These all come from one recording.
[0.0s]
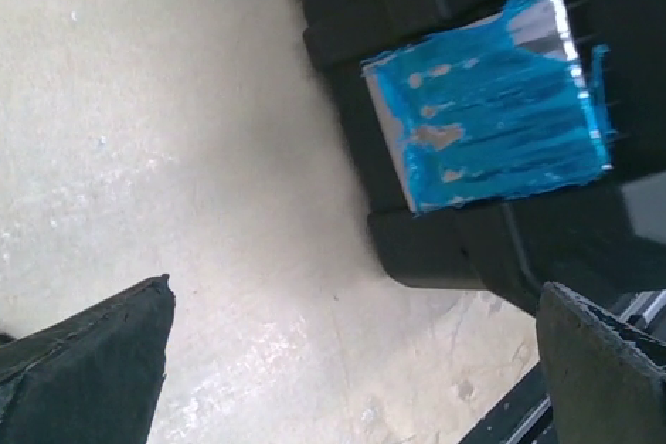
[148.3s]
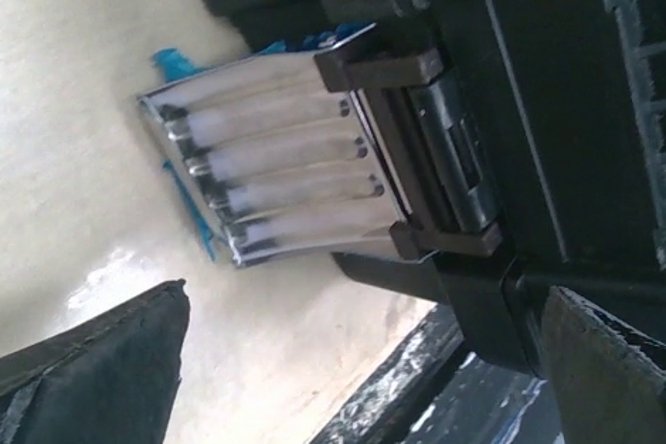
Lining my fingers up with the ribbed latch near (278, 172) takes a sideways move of 2.3 cm to the left.
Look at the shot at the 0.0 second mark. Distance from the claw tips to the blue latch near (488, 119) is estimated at 11.0 cm.
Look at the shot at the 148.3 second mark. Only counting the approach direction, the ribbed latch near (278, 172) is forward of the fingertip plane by 4.1 cm.
